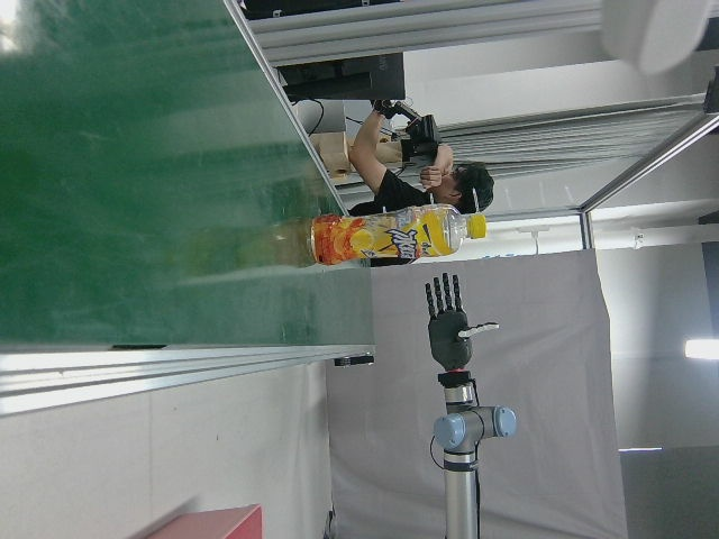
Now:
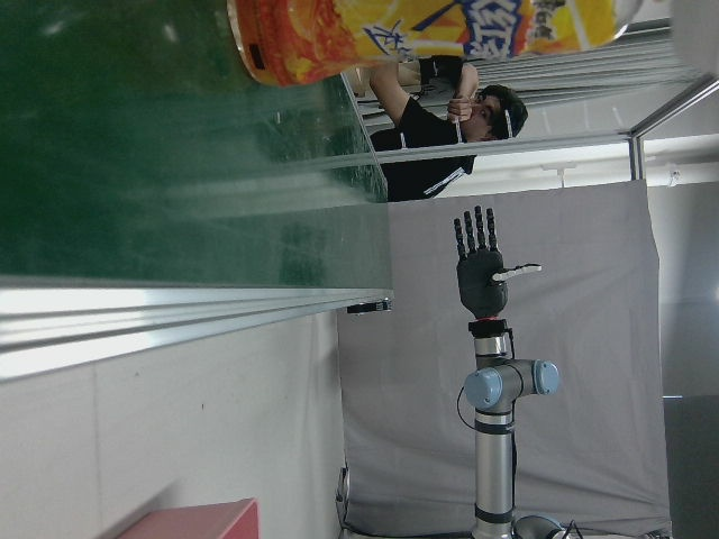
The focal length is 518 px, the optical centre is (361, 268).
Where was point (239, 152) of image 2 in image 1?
[270, 271]
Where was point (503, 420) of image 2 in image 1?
[467, 459]
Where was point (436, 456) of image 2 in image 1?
[415, 499]
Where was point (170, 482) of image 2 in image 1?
[194, 494]
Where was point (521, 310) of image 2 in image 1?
[489, 363]
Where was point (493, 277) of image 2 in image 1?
[459, 334]
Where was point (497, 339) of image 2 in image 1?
[463, 389]
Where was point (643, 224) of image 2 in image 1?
[594, 287]
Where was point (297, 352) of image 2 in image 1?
[290, 399]
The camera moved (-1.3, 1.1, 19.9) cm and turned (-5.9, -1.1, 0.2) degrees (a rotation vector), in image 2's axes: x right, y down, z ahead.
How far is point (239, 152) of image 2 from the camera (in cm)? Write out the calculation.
Same point in image 1: (270, 271)
Lens distortion: small
Without the rotation = (270, 271) rotated by (5.9, 1.1, -0.2) degrees = (280, 218)
Parallax in y = 218 - 152 = 66 px
Pixels from centre = 218 - 268 = -50 px
Depth = (focal length * move down - pixels from centre * move ahead) / parallax = (518 * 1.1 - (-50) * 19.9) / 66 = (569.8 - (-995)) / 66 = 1564.8 / 66 = 23.7 cm
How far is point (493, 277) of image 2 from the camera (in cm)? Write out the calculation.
Same point in image 1: (459, 334)
Lens distortion: small
Without the rotation = (459, 334) rotated by (5.9, 1.1, -0.2) degrees = (469, 280)
Parallax in x = 469 - 493 = -24 px
Pixels from centre = 469 - 361 = 108 px
Depth = (focal length * move right - pixels from centre * move ahead) / parallax = (518 * (-1.3) - 108 * 19.9) / (-24) = (-673.4 - 2149.2) / (-24) = -2822.6 / (-24) = 117.6 cm
